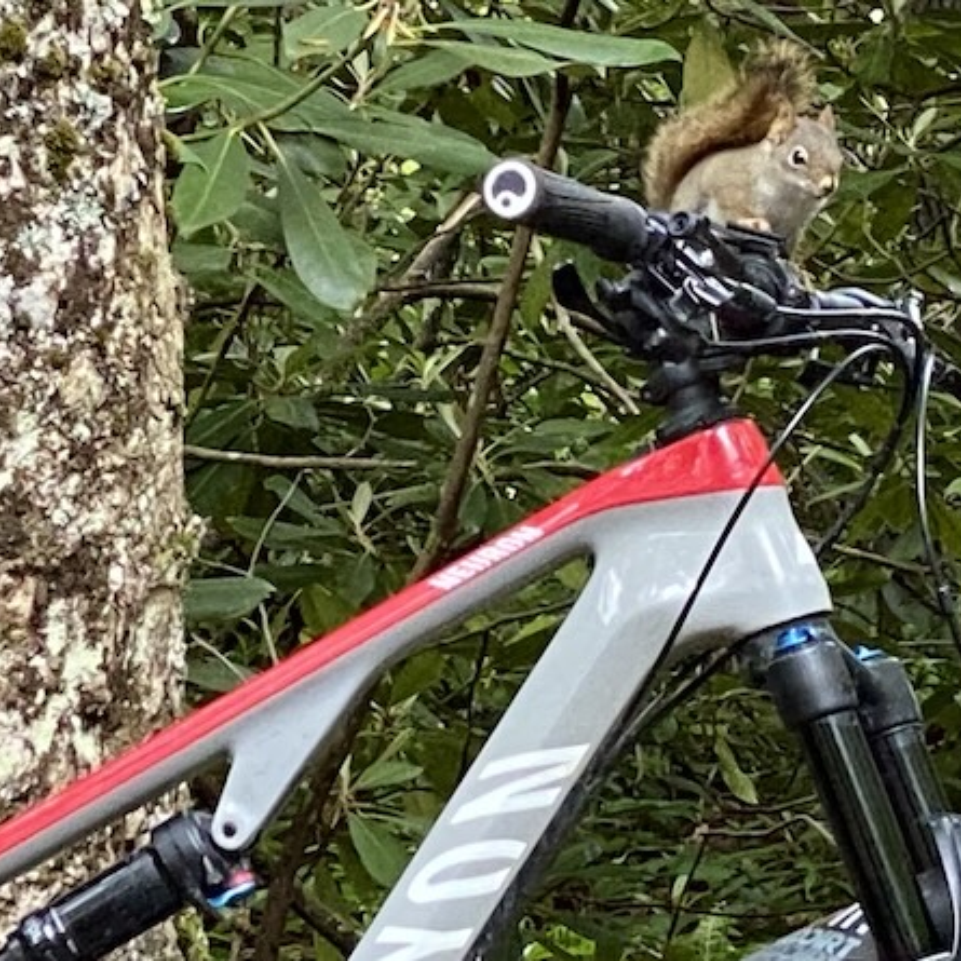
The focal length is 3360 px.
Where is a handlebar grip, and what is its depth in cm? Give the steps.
Pixel: (564, 208)
Edge pixels: (484, 178), (644, 238)
Apparent size = √((644 - 484)² + (238 - 178)²) = 171 px
Actual size ≈ 9.1 cm
Distance = focal length · actual size / apparent size = 3360 · 9.1 / 171 = 178.8 cm
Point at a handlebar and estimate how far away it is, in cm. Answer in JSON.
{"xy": [711, 275], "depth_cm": 182.8}
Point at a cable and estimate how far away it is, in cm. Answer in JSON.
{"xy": [946, 586], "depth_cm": 197.2}
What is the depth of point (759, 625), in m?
1.88
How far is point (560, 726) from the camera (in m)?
1.90
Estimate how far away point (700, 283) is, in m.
1.82
